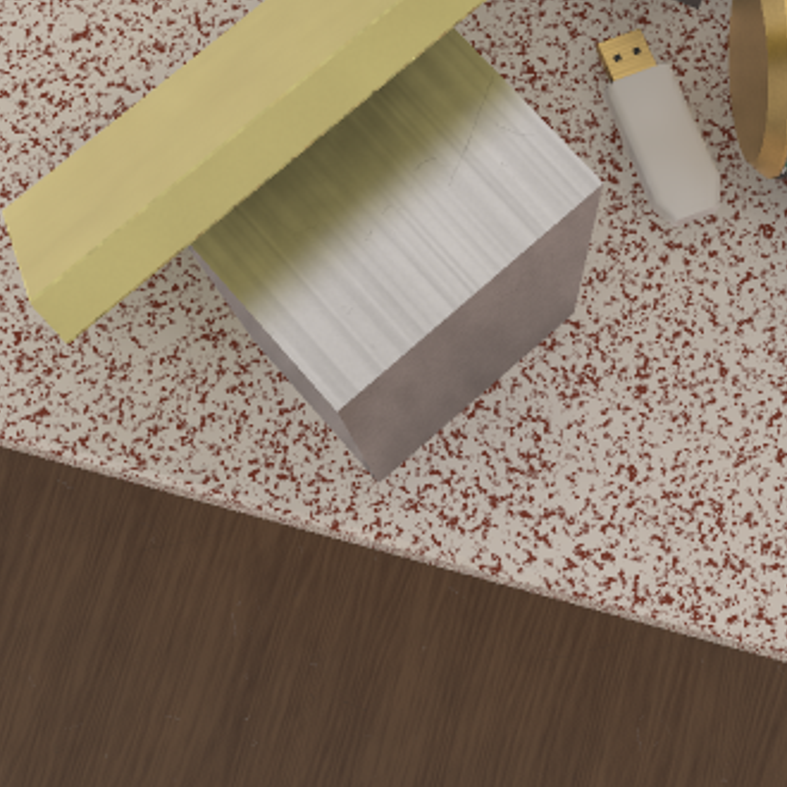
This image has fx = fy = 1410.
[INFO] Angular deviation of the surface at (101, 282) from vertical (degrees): 58
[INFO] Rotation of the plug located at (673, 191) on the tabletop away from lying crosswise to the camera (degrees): 70
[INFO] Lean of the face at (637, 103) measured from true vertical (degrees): 89
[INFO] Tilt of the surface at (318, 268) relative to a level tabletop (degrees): 0
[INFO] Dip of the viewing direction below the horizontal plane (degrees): 78
